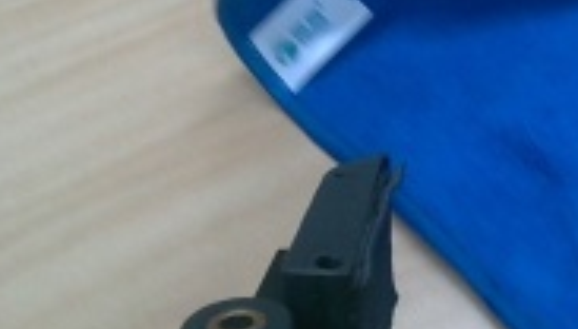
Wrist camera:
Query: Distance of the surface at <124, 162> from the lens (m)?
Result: The depth is 0.217m.
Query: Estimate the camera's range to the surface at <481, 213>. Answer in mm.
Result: I'd say 182mm.
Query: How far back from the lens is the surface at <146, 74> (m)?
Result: Approximately 0.235m.
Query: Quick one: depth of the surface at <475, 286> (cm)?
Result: That's 17.2cm.
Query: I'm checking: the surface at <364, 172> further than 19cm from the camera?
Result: no
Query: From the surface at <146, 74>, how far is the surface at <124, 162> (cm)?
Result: I'd say 3.4cm.
